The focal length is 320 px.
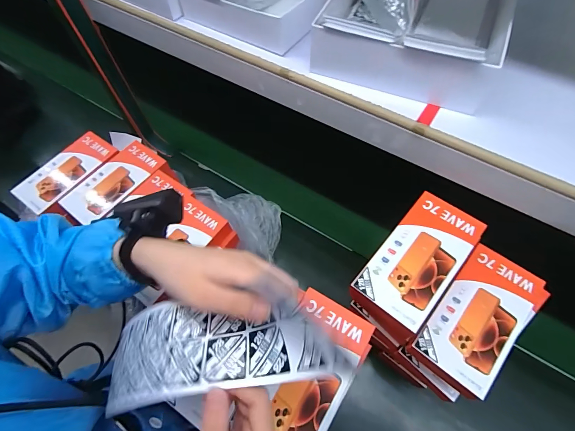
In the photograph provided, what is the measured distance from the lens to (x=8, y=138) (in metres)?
1.08

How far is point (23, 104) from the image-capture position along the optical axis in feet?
3.41

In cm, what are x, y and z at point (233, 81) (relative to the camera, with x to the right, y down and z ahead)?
(-9.1, -22.5, 53.5)

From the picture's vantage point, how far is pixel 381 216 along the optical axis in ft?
2.48

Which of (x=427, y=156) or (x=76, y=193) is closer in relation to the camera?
(x=427, y=156)

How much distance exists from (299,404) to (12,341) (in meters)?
0.32

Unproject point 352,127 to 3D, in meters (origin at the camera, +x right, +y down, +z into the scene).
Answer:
(0.094, -0.127, 0.456)

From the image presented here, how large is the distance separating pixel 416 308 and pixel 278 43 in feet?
1.51

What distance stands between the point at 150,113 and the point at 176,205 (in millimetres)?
820

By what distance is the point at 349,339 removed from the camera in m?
0.37

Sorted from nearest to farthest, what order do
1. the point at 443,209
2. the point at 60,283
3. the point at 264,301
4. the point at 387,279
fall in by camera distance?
1. the point at 264,301
2. the point at 60,283
3. the point at 387,279
4. the point at 443,209

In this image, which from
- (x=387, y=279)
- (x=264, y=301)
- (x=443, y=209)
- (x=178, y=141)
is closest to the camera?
(x=264, y=301)

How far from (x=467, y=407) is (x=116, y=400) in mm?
618

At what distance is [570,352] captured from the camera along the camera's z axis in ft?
2.12

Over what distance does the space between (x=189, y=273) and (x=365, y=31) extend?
33.0 centimetres

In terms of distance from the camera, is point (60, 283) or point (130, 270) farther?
point (60, 283)

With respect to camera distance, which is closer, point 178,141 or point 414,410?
point 414,410

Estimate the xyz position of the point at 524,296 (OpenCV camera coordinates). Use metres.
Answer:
(0.311, 0.106, 0.417)

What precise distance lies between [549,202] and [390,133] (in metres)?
0.20

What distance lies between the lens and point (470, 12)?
1.775ft

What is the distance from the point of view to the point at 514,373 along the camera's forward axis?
0.63m

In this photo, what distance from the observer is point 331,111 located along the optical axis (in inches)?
17.95

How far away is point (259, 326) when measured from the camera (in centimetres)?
26.2
